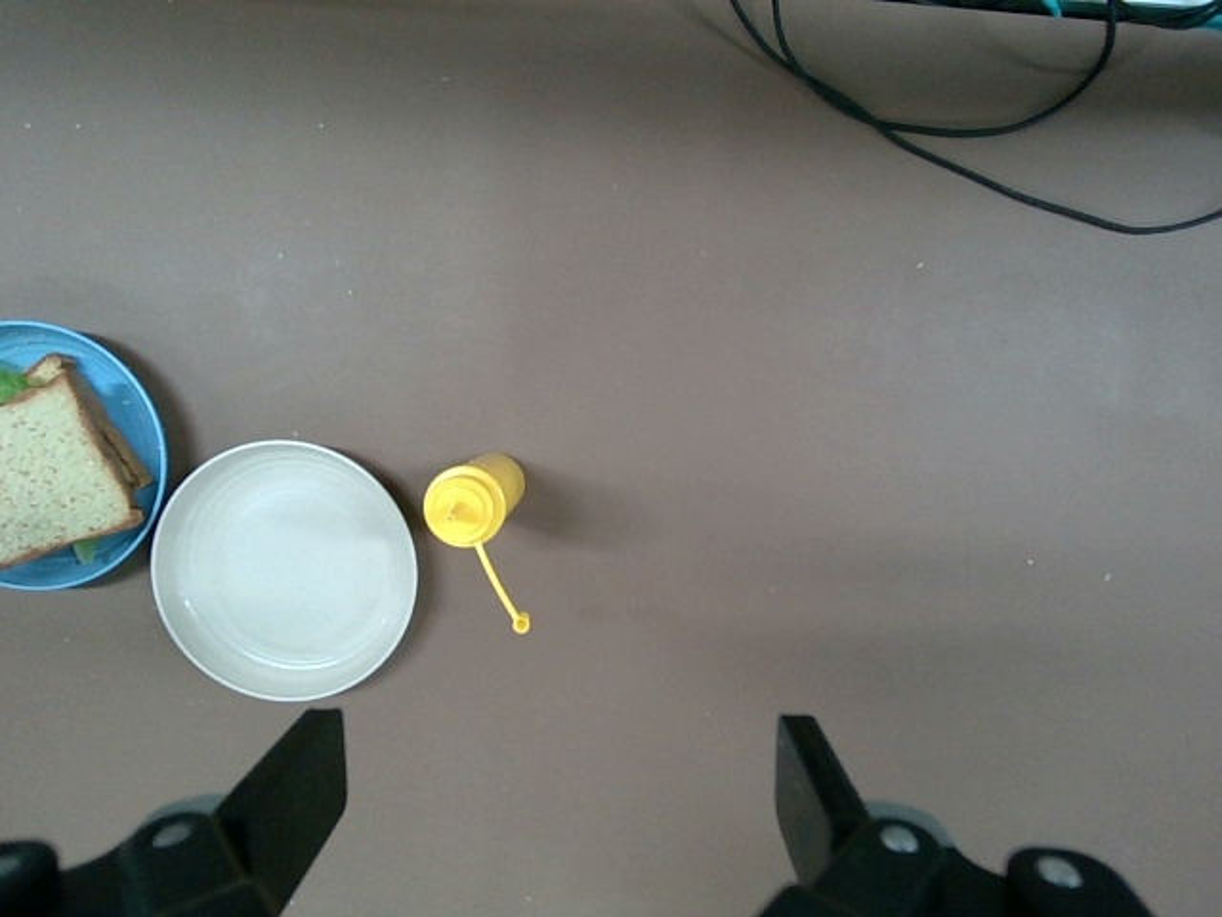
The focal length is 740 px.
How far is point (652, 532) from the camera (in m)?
0.57
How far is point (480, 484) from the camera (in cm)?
42.5
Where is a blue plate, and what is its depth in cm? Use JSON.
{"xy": [27, 342], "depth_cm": 53.5}
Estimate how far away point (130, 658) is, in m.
0.58
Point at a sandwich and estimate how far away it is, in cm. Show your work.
Position in the image: (73, 476)
Endpoints: (76, 371), (76, 543)
Span in the image = 543 − 371 = 172 px
Real span ≈ 12.6 cm
Distance = focal length × real span / span in the image = 740 × 12.6 / 172 = 54.2 cm
